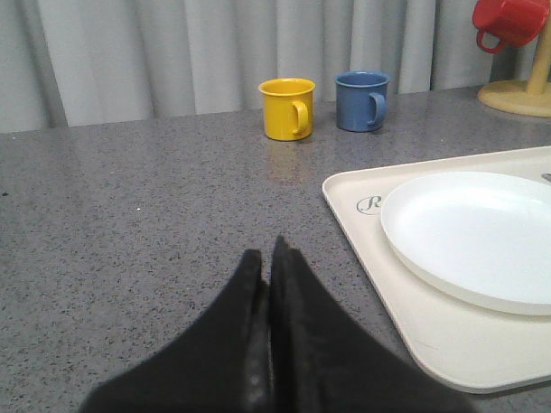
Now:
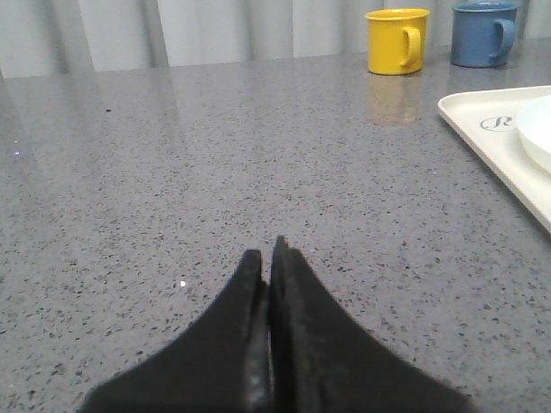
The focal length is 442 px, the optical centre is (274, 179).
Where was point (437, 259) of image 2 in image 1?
hidden
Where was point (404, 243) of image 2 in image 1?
hidden
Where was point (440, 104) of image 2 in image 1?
[324, 186]
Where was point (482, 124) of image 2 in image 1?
[358, 205]
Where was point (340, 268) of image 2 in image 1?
hidden
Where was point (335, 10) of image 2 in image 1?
[233, 72]
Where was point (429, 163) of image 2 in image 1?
[313, 254]
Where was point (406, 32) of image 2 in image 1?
[295, 107]
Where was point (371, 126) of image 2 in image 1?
[266, 208]
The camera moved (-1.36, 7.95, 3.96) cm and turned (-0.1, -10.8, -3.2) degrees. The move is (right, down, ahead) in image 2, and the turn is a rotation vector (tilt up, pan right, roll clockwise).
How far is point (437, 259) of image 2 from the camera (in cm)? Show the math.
In image 1: hidden, so can't triangulate
Depth by eye ≈ 22.8 cm
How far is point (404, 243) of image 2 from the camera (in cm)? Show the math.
In image 1: hidden, so can't triangulate
Depth by eye ≈ 24.2 cm
